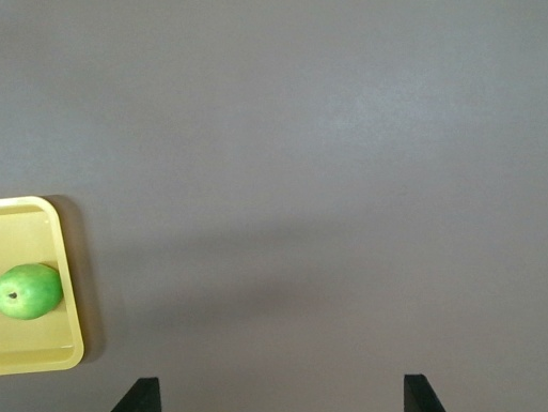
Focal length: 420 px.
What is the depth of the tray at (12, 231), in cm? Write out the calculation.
Physical size ≈ 26.4 cm
Edge pixels: (11, 198), (25, 371)
Apparent size = √((25 - 11)² + (371 - 198)²) = 174 px
Distance = focal length · physical size / apparent size = 420 · 26.4 / 174 = 63.7 cm
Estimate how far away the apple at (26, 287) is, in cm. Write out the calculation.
Physical size ≈ 7.4 cm
Edge pixels: (21, 266), (34, 317)
Apparent size = √((34 - 21)² + (317 - 266)²) = 53 px
Distance = focal length · physical size / apparent size = 420 · 7.4 / 53 = 58.6 cm
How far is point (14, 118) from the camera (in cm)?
58.8
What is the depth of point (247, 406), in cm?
65.5
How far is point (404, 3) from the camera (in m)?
0.55
